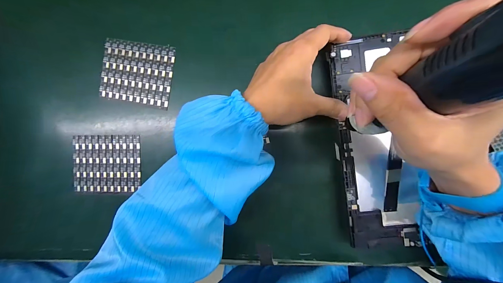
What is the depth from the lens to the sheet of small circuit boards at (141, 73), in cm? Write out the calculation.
Opposite edges: (102, 68), (172, 78)
Actual span parallel to the image plane: about 9.5 cm
Span in pixels = sqrt((172 - 102)^2 + (78 - 68)^2) = 71 px
Focal length: about 210 px
Depth = focal length * actual span / span in pixels = 210 * 9.5 / 71 = 28.1 cm
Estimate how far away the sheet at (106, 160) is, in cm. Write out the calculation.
Opposite edges: (73, 163), (140, 163)
Actual span parallel to the image plane: about 9.4 cm
Span in pixels = 140 - 73 = 67 px
Depth = focal length * actual span / span in pixels = 210 * 9.4 / 67 = 29.5 cm
